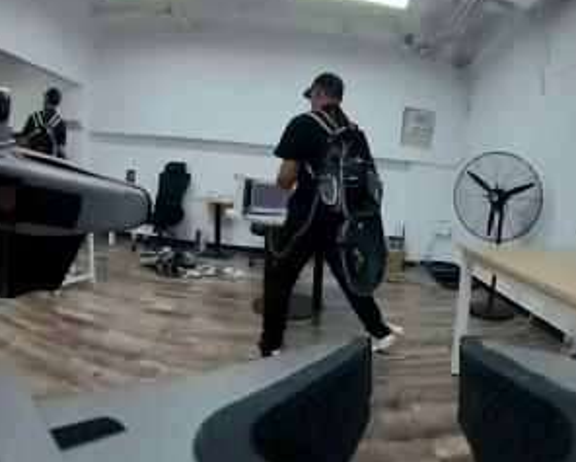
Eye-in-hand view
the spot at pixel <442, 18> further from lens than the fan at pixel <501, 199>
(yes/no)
Yes
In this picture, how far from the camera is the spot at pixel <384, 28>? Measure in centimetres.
299.9 cm
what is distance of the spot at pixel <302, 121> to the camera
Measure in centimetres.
139.9 cm
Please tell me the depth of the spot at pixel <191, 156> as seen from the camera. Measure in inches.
160.4 in
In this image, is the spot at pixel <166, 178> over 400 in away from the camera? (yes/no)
No
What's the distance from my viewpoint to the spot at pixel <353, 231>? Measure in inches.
55.2 in
